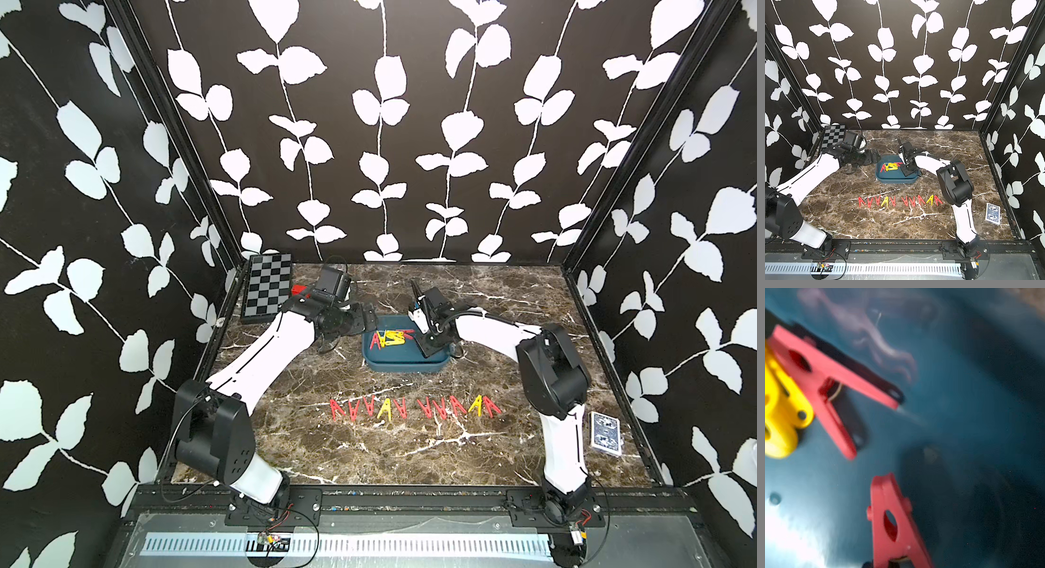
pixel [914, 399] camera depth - 10cm
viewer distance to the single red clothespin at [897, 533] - 8cm
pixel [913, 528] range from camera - 8cm
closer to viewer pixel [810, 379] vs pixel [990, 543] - Pixel [810, 379]
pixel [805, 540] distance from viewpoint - 10cm
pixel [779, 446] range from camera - 9cm
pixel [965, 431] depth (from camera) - 11cm
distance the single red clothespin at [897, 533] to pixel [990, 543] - 5cm
